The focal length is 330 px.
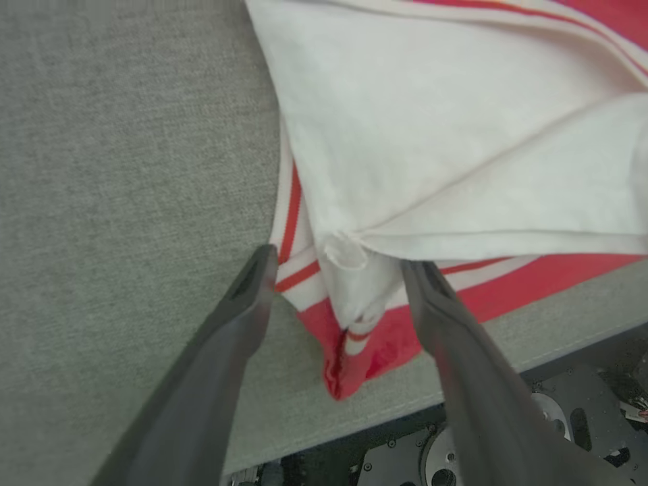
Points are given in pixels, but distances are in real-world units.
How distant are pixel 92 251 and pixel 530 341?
169 mm

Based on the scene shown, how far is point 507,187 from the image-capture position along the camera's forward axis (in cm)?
10.2

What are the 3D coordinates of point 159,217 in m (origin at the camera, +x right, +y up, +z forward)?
(-0.053, 0.009, 0.105)

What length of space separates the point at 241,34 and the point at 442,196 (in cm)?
8.2

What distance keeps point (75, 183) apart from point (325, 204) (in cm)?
7.7

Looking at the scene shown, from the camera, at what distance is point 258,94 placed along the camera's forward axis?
0.347 feet

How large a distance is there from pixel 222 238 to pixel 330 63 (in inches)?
2.58

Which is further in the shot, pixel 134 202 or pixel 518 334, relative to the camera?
pixel 518 334

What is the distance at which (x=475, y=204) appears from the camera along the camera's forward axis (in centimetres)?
9.9

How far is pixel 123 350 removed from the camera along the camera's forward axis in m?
0.110

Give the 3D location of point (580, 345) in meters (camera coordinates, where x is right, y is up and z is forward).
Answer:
(0.115, -0.046, 0.145)

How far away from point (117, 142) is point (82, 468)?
0.372ft

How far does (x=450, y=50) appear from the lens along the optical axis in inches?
4.15

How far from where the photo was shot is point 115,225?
10.3 centimetres

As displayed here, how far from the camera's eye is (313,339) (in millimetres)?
122

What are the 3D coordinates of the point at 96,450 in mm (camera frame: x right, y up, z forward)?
(-79, -73, 113)

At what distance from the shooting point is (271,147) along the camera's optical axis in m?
0.109

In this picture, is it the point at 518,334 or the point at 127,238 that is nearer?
the point at 127,238

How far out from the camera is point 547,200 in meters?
0.105

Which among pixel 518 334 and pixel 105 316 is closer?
pixel 105 316

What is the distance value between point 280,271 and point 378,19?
8.8cm
